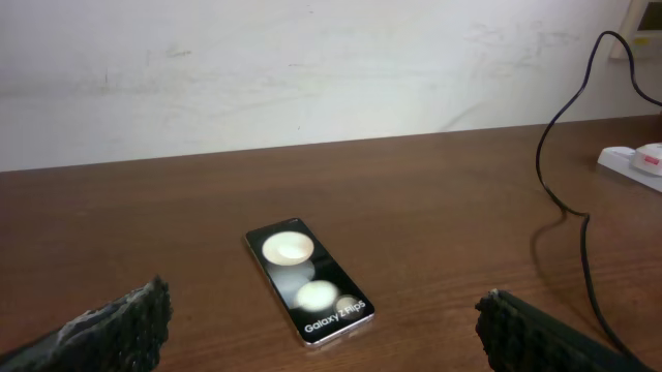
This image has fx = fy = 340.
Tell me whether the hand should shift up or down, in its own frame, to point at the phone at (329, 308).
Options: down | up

down

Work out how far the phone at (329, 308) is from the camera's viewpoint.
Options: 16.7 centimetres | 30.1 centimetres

30.1 centimetres

